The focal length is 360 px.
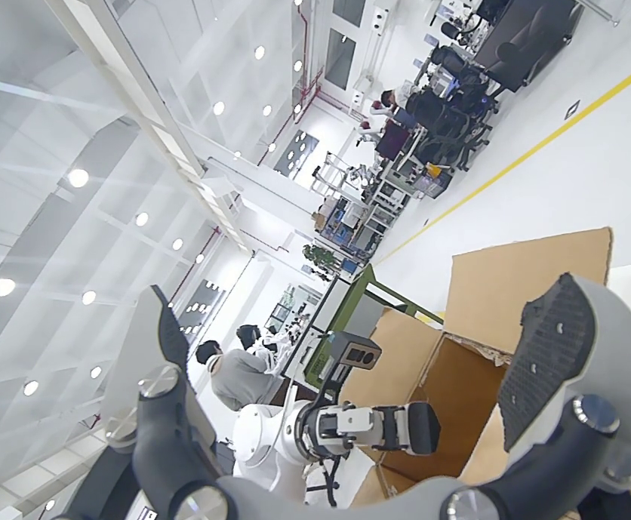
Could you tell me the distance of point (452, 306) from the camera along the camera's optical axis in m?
0.511

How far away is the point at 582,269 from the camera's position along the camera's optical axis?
0.271 meters

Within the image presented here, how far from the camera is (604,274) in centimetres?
24.6

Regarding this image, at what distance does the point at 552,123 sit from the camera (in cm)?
267.1

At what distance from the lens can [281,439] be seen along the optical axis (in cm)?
46.0

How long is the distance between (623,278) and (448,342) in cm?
26.2

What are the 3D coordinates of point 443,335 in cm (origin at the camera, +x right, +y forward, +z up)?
(18.8, 52.5, -11.4)

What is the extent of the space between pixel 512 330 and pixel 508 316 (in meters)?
0.020

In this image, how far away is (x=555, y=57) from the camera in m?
3.457

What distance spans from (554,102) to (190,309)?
659.0 cm

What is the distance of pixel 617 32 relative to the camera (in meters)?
2.266

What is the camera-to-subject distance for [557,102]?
109.33 inches

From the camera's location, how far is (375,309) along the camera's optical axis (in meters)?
2.135

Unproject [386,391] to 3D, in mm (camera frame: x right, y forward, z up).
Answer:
(108, 555, -208)

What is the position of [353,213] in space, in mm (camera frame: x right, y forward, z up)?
(638, 6511, 819)
